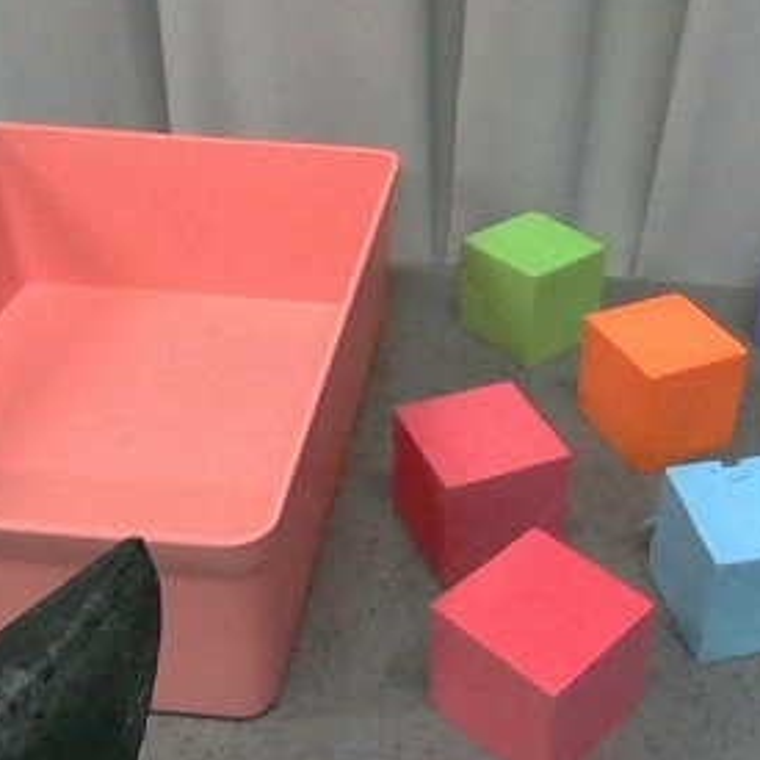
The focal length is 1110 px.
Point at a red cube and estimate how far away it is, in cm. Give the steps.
Position in the image: (540, 639)
Edges: (471, 736), (603, 569)
Size in pixels = sqrt((603 - 471)**2 + (736 - 569)**2) = 213 px
Actual size ~ 7.9 cm
Depth = focal length * actual size / size in pixels = 1110 * 7.9 / 213 = 41.2 cm
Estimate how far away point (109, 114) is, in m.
0.716
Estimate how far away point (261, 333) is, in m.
0.653
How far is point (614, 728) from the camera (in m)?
0.428
